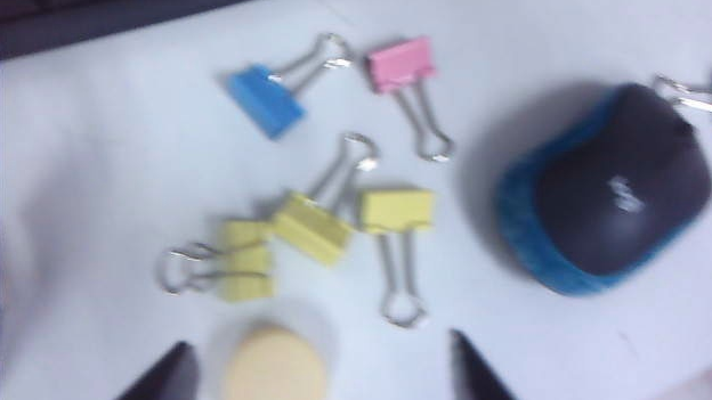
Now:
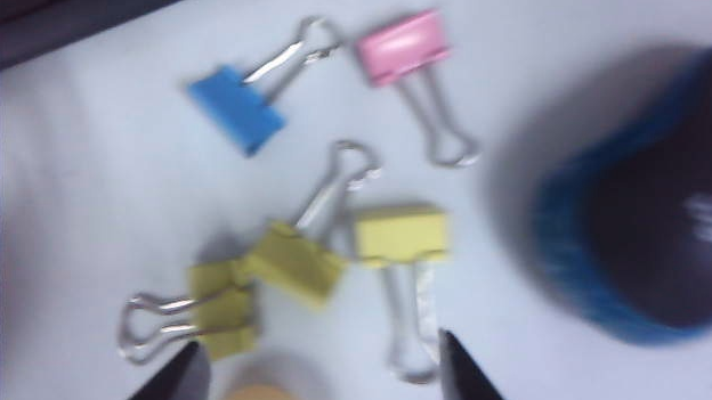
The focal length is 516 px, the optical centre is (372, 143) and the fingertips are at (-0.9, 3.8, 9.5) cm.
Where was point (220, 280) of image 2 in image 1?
[248, 237]
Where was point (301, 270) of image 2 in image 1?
[315, 234]
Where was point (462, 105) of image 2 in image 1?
[442, 113]
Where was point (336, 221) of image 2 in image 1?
[343, 196]
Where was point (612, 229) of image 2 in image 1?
[557, 201]
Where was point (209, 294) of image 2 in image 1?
[237, 248]
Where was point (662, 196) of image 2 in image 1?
[593, 178]
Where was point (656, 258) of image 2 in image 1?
[589, 222]
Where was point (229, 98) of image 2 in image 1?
[260, 90]
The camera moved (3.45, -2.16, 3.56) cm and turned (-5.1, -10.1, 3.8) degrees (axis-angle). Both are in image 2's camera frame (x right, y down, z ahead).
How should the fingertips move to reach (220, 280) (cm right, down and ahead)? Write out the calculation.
Match in image 1: (248, 237)
Lens distortion: small
Corrected for the turn = (248, 237) rotated by (5.1, 10.1, -3.8) degrees = (347, 193)
Parallax in x = 347 − 220 = 127 px
Pixels from centre = 347 − 372 = -25 px
Depth = (focal length × move right − pixels from centre × move ahead) / parallax = (516 × 3.45 − (-25) × 3.56) / 127 = (1780.2 − (-89)) / 127 = 1869.2 / 127 = 14.7 cm
Right of the camera = (x − centre x) × depth / focal length = (220 − 372) × 14.7 / 516 = -4.3 cm
Down from the camera = (y − centre y) × depth / focal length = (280 − 143) × 14.7 / 516 = 3.9 cm
From the fingertips = (right, down, depth) − fingertips = (-4.3, 3.9, 14.7) − (-0.9, 3.8, 9.5) = (-3.4, 0.1, 5.2) cm
Between the fingers? no
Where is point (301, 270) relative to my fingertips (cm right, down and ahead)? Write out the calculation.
Match in image 1: (315, 234)
Lens distortion: small
Corrected for the turn = (315, 234) rotated by (5.1, 10.1, -3.8) degrees = (411, 187)
Parallax in x = 411 − 301 = 110 px
Pixels from centre = 411 − 372 = 39 px
Depth = (focal length × move right − pixels from centre × move ahead) / parallax = (516 × 3.45 − 39 × 3.56) / 110 = (1780.2 − 138.84) / 110 = 1641.36 / 110 = 14.9 cm
Right of the camera = (x − centre x) × depth / focal length = (301 − 372) × 14.9 / 516 = -2.1 cm
Down from the camera = (y − centre y) × depth / focal length = (270 − 143) × 14.9 / 516 = 3.7 cm
From the fingertips = (right, down, depth) − fingertips = (-2.1, 3.7, 14.9) − (-0.9, 3.8, 9.5) = (-1.2, -0.1, 5.4) cm
Between the fingers? no
